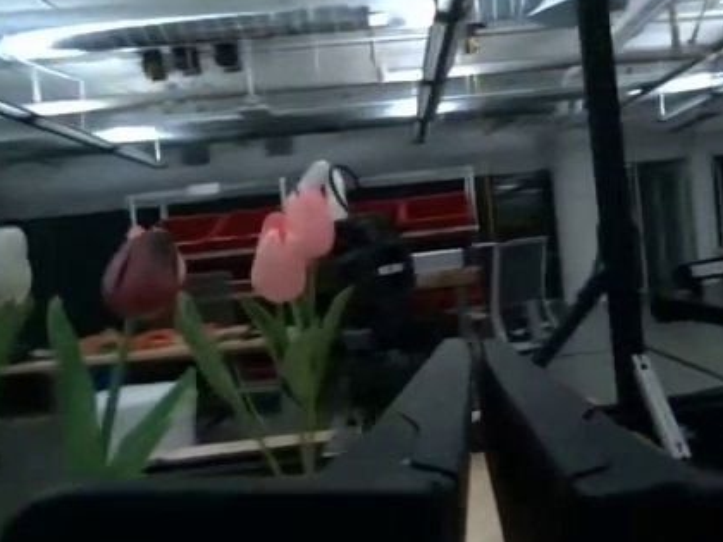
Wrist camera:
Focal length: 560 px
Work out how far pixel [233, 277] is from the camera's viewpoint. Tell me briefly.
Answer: 364 cm, roughly.
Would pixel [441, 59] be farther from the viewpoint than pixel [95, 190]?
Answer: No.
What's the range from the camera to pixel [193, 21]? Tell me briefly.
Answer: Close to 391 cm.
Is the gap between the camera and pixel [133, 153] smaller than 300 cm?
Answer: No.
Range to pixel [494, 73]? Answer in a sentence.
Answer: It's roughly 468 cm from the lens.
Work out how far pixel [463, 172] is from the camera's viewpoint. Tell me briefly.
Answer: Depth: 464 cm.
